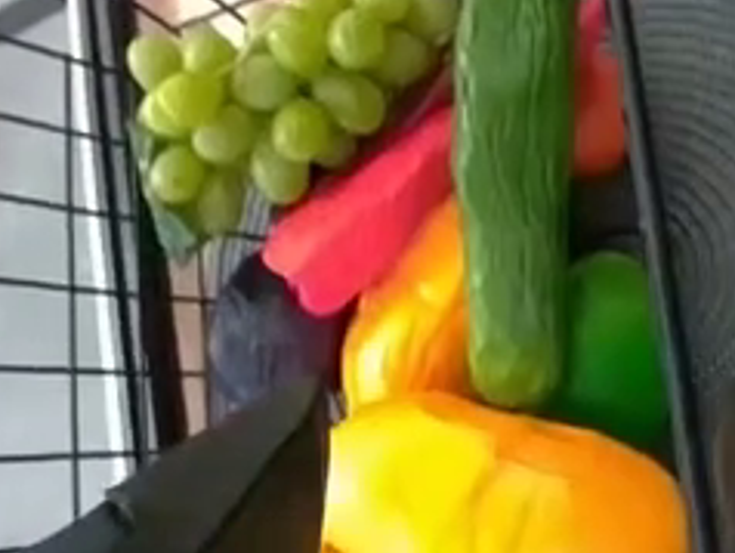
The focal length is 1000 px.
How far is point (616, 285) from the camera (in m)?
0.302
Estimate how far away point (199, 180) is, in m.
0.315
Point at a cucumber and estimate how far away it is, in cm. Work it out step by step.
Location: (517, 91)
Endpoints: (455, 105), (572, 111)
Size in pixels = sqrt((572 - 455)^2 + (111 - 105)^2) = 117 px
Real size: about 3.2 cm
Depth = focal length * real size / size in pixels = 1000 * 3.2 / 117 = 27.4 cm
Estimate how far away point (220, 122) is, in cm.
30.6
